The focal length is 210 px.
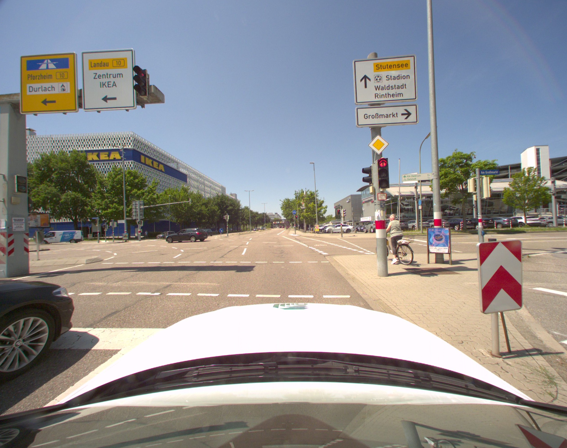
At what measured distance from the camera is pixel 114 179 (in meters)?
42.6

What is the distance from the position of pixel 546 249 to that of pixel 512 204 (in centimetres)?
2129

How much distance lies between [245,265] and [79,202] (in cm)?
5668

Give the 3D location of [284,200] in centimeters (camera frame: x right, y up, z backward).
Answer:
(-89, 694, -6756)

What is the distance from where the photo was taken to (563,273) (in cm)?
561

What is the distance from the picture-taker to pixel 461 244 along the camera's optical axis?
12349mm

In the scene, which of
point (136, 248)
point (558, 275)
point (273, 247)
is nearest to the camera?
point (558, 275)

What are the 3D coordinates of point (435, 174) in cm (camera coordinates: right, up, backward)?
(1576, 511, -2262)

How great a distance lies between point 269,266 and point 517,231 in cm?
2411

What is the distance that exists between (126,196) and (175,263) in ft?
155

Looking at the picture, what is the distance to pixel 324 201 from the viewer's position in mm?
33344

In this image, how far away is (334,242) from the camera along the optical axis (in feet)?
54.0

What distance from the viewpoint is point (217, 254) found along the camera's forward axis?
1096 centimetres

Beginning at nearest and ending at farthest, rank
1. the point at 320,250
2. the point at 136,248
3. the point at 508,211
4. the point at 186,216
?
1. the point at 320,250
2. the point at 136,248
3. the point at 508,211
4. the point at 186,216

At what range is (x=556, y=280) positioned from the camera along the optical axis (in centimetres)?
509

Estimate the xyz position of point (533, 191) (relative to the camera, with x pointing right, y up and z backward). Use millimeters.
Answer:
(27928, 3452, -24116)

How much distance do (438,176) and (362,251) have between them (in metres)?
15.2

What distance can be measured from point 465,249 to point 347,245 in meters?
5.91

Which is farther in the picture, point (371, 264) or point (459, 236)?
point (459, 236)

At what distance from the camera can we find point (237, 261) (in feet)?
29.2

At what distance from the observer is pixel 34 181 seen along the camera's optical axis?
1722 inches

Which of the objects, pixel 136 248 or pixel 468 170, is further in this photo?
pixel 468 170

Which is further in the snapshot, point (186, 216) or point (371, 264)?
point (186, 216)
